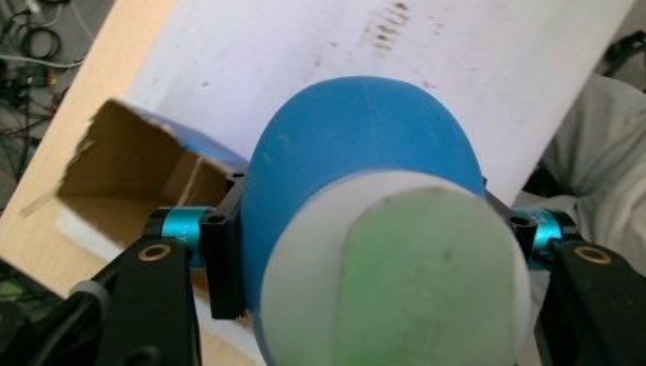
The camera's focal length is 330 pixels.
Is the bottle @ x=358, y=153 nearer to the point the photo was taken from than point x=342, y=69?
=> yep
